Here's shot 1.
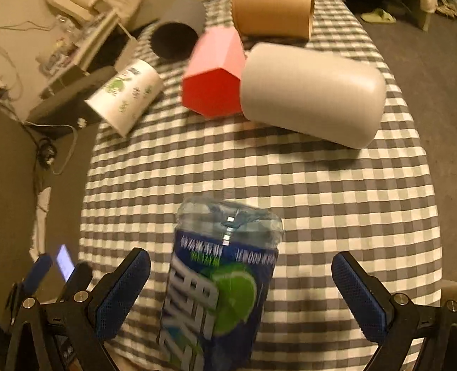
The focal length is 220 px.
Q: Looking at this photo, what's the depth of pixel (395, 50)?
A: Around 69.1 cm
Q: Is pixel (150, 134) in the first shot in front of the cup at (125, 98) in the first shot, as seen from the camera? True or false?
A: False
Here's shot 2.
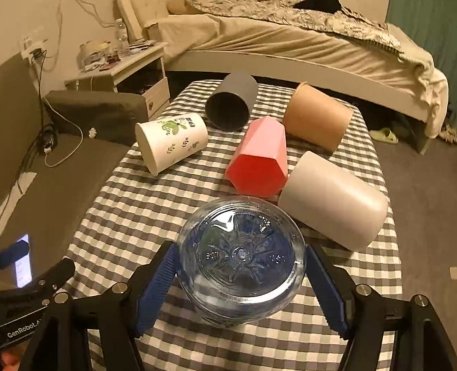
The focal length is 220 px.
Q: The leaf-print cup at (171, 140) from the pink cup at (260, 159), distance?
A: Around 10.7 cm
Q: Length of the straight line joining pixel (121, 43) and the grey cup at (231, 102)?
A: Around 91.0 cm
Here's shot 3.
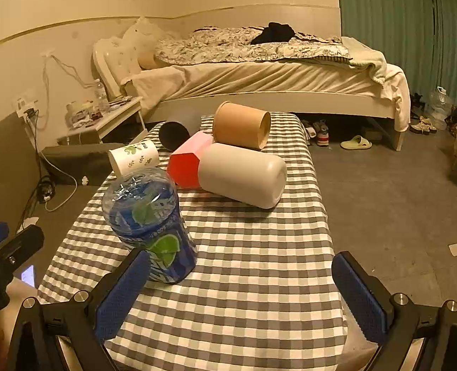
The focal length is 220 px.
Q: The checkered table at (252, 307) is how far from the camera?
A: Around 18.1 cm
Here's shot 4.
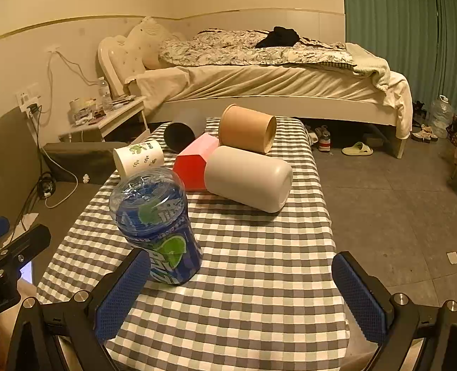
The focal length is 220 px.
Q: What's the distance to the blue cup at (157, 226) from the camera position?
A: Around 16.5 cm
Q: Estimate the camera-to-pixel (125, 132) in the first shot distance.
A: Around 23.1 cm
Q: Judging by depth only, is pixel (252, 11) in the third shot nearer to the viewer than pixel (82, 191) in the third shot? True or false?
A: False
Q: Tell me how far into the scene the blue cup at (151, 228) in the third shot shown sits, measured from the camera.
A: Around 16.5 cm
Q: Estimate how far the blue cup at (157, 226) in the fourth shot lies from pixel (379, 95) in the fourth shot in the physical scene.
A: Around 144.0 cm
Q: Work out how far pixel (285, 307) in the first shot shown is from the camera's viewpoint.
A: Around 14.4 cm
